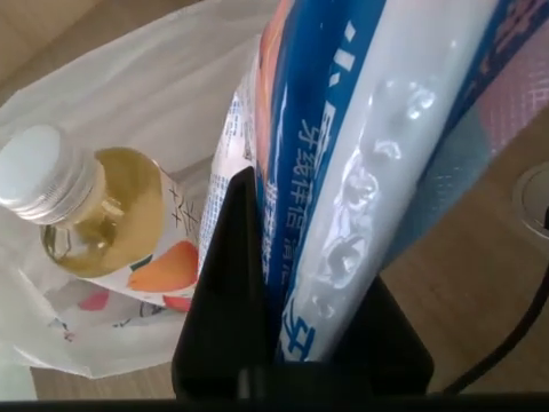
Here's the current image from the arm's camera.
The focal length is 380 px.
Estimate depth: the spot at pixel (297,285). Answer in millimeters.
66 millimeters, roughly.
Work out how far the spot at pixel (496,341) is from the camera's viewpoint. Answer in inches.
The camera is 8.6 inches from the spot at pixel (496,341).
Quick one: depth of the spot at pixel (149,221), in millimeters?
That's 174 millimeters.
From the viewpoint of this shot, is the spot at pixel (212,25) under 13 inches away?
Yes.
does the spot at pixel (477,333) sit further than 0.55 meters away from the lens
No.
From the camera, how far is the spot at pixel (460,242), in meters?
It's roughly 0.249 meters from the lens.
